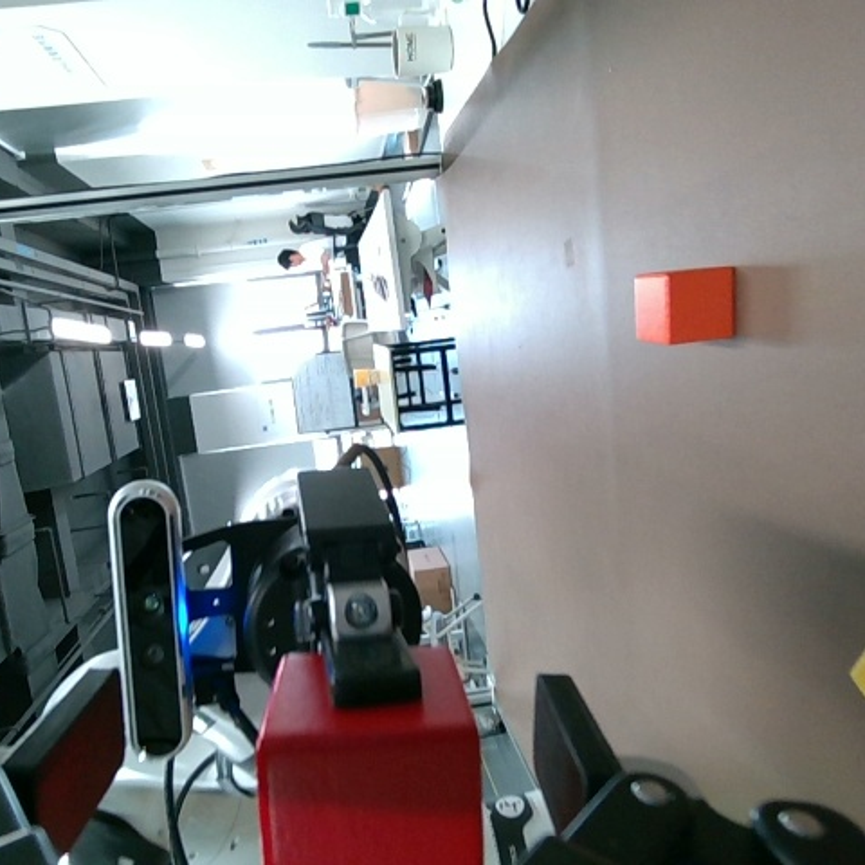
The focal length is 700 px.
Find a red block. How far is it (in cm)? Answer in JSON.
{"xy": [363, 784], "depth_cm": 15.1}
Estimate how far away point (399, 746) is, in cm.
15.1
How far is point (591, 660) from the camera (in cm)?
84.8
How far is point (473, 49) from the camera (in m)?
1.109
